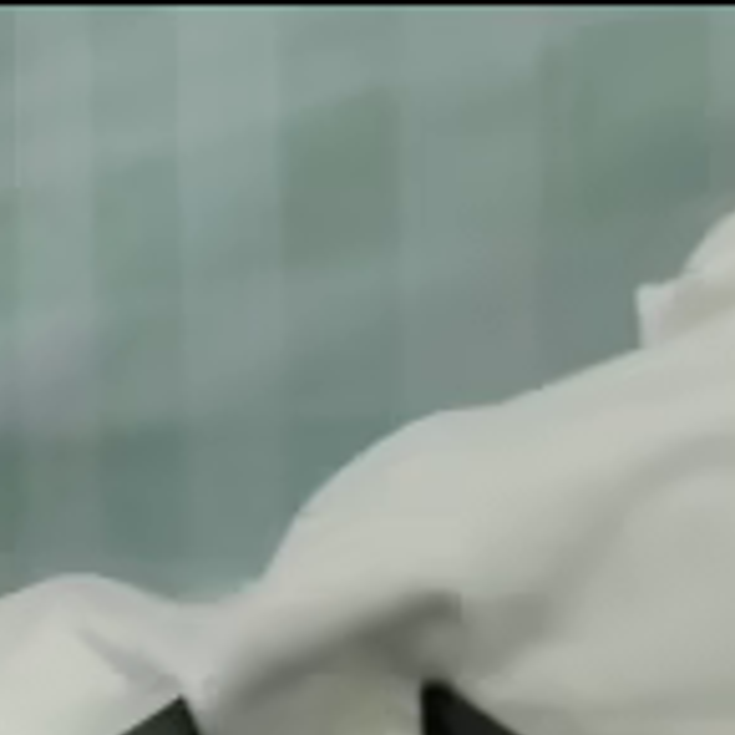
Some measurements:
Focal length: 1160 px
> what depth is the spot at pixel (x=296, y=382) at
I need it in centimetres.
approximately 30.9 cm
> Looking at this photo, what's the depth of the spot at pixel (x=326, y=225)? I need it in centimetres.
approximately 30.3 cm
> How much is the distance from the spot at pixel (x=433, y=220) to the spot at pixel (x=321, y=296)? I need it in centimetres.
approximately 3.8 cm
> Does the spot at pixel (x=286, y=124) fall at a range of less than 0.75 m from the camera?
yes
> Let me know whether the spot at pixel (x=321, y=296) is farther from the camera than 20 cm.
yes
